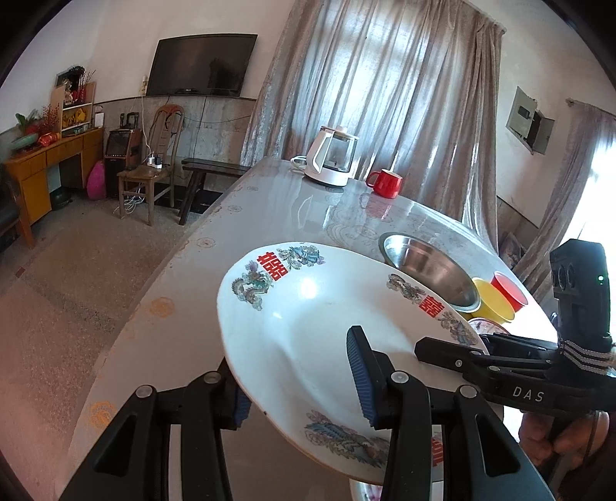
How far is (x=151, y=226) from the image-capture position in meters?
1.60

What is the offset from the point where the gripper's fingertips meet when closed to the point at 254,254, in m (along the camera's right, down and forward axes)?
(-0.035, -0.045, 0.029)

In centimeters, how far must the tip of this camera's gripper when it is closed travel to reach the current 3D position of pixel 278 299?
3.5

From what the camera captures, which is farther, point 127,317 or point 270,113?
point 270,113

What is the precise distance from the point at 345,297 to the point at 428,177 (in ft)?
6.26

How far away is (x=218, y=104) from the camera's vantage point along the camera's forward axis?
60.53 inches

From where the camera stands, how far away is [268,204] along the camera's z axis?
442 millimetres

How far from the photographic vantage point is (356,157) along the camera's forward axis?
1738 mm

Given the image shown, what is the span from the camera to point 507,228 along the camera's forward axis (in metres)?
2.05

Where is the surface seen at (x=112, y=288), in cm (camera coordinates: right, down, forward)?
(-113.7, 11.0, 104.2)

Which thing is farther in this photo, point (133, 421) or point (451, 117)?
point (451, 117)

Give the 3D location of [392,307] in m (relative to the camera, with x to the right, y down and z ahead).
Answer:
(0.077, 0.034, 0.201)

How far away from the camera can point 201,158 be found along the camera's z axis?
181.5 cm

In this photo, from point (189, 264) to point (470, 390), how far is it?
275 mm

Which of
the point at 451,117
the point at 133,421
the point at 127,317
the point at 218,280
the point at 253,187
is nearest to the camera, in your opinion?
the point at 133,421

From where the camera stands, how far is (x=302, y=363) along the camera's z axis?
0.440 ft

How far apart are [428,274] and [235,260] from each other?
291mm

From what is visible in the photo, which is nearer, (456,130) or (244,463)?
(244,463)

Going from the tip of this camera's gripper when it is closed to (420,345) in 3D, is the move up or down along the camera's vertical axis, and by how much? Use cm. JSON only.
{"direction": "down", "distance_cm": 2.3}

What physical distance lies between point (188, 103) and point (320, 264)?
220.4cm

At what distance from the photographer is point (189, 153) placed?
1.77 m

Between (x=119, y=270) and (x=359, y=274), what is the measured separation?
1.55m

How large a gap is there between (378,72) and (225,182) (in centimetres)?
158.9

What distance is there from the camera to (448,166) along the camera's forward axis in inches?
60.22

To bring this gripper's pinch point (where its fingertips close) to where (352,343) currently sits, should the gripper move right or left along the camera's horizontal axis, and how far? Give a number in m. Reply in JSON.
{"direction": "right", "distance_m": 0.023}

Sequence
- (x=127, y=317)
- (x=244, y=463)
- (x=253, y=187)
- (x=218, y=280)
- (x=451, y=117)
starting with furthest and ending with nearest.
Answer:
1. (x=451, y=117)
2. (x=253, y=187)
3. (x=218, y=280)
4. (x=127, y=317)
5. (x=244, y=463)

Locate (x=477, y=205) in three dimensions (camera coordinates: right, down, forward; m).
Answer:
(1.509, -0.566, 1.617)
